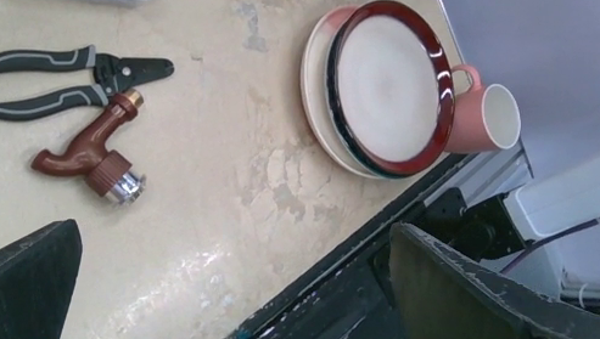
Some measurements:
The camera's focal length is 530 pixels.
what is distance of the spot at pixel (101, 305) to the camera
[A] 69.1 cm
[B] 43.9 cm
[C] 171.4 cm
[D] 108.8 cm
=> B
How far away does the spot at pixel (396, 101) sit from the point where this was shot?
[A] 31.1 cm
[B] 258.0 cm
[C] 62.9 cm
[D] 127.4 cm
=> C
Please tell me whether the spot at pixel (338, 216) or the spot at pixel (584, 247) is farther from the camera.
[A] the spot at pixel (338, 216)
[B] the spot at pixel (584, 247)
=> B
